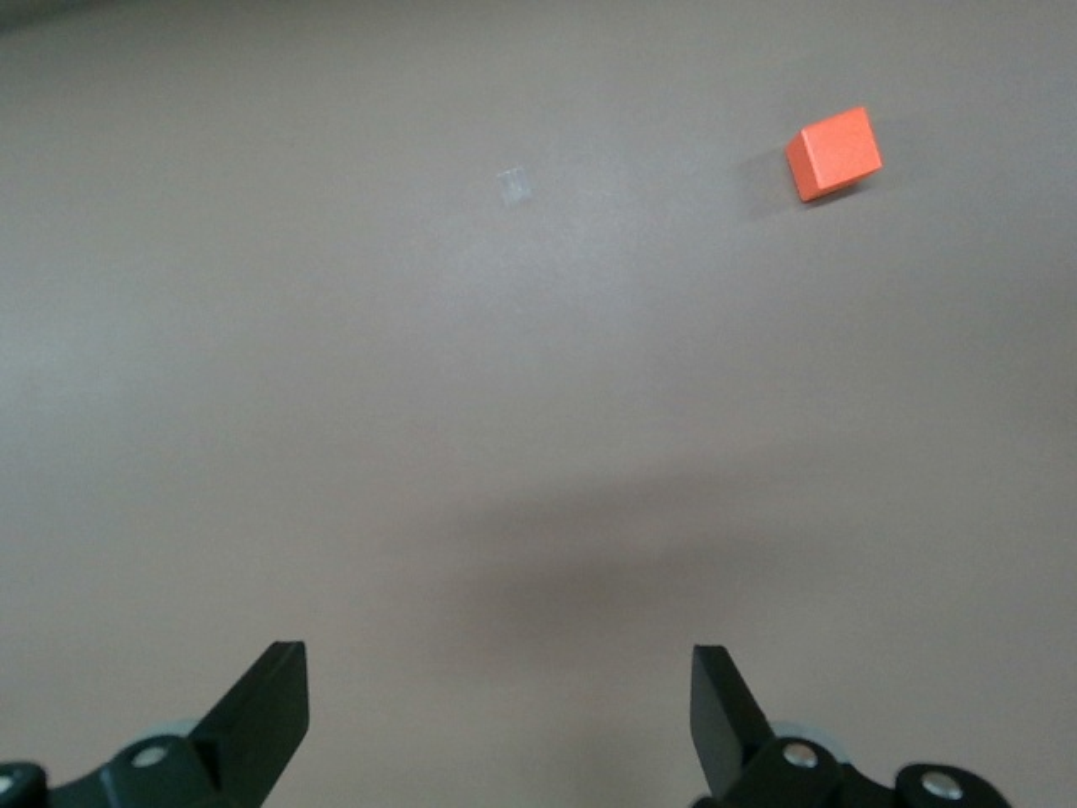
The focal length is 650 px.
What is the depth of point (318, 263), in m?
0.584
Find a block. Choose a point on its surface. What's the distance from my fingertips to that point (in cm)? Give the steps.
Where the fingertips would meet: pixel (502, 658), depth ≈ 16.4 cm
Block: pixel (832, 152), depth ≈ 49.8 cm
Ahead = object depth - fingertip depth = 49.8 - 16.4 = 33.4 cm
Right of the fingertips ≈ 23.2 cm
Down from the fingertips ≈ -26.1 cm
Distance = sqrt(ahead^2 + right^2 + down^2) = sqrt(33.4^2 + 23.2^2 + (-26.1)^2) = 48.3 cm
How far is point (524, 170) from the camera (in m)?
0.559
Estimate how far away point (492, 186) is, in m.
0.563
